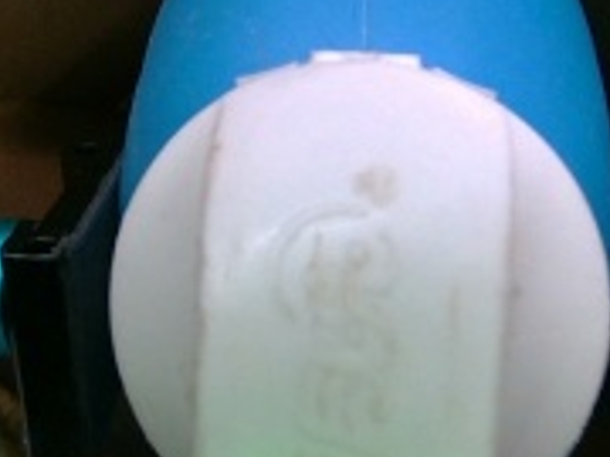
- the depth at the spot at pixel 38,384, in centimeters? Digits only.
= 8.2
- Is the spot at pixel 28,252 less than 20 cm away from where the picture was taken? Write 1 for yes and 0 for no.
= 1
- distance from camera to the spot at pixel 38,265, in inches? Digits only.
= 3.1
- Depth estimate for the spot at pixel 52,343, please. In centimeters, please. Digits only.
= 8.1
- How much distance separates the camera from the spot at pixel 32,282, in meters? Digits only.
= 0.078
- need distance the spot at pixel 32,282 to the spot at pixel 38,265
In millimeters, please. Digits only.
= 2
